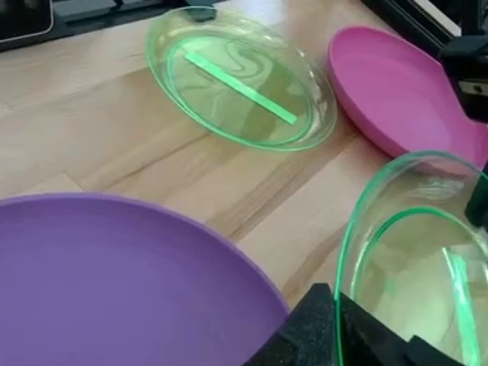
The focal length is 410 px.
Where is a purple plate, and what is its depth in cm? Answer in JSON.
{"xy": [52, 288], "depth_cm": 18.4}
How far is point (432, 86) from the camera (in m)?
0.45
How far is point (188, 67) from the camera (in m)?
0.31
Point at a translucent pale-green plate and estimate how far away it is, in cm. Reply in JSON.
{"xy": [242, 81], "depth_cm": 32.8}
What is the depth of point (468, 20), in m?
0.48
